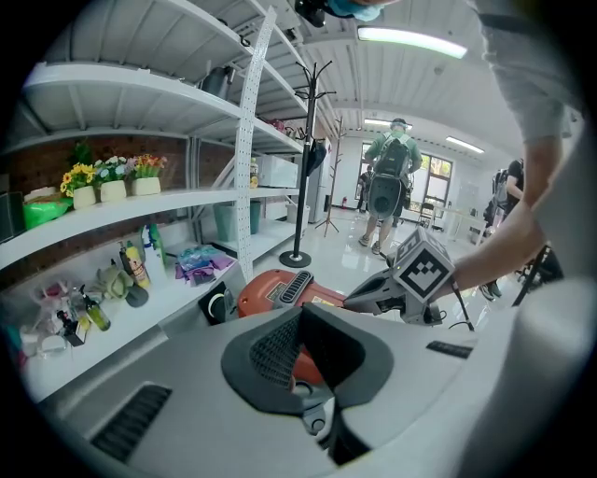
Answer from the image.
- Tell me which of the point at [324, 193] and the point at [207, 127] is more distant from the lens.
- the point at [324, 193]
- For my depth test, please say which of the point at [256, 243] and the point at [418, 192] is the farther object.
- the point at [418, 192]
- Compared with the point at [274, 236], is the point at [313, 212] closer to the camera? Yes or no?
- no
